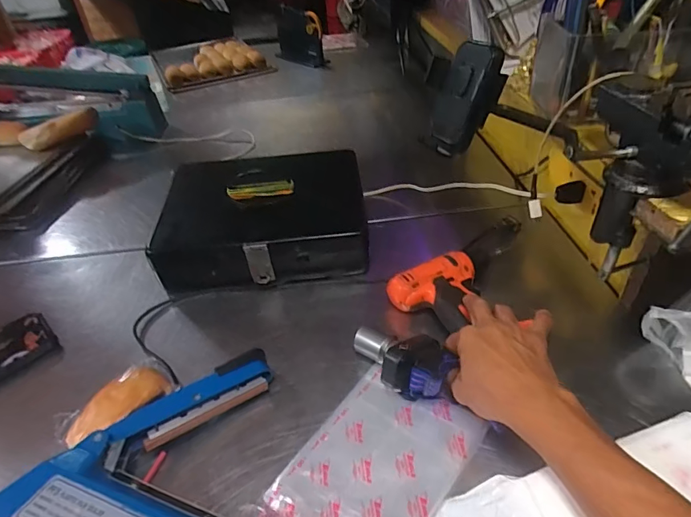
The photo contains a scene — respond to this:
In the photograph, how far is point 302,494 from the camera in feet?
1.312

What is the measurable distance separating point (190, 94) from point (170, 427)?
1141 mm

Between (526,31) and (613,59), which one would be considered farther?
(526,31)

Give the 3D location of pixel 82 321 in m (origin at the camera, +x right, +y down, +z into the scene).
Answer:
(-0.360, 0.086, 0.609)

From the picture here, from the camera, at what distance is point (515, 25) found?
1.909ft

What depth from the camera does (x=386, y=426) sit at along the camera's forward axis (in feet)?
1.466

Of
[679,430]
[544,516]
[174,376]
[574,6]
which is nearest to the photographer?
[544,516]

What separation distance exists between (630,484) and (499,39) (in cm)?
53.7

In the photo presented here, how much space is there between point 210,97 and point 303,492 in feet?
4.110

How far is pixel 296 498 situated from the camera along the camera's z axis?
1.304ft

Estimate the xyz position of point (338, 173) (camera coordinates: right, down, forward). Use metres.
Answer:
(-0.011, -0.130, 0.683)

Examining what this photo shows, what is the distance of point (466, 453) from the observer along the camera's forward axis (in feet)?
1.377

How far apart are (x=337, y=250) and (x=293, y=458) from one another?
27.6 cm

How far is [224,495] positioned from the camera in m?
0.414

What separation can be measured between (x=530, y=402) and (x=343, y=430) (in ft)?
0.616

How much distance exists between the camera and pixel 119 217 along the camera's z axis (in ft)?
2.587

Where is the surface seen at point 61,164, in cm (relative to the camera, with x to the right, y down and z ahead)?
(-59.0, -19.5, 92.1)

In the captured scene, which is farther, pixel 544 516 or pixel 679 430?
pixel 679 430

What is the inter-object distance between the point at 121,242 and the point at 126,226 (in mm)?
42

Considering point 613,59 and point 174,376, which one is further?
point 174,376

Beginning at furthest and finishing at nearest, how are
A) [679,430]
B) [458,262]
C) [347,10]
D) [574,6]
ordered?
[347,10] > [458,262] > [574,6] > [679,430]

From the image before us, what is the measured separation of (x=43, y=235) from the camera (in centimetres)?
80.9

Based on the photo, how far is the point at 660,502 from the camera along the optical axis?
0.885 feet
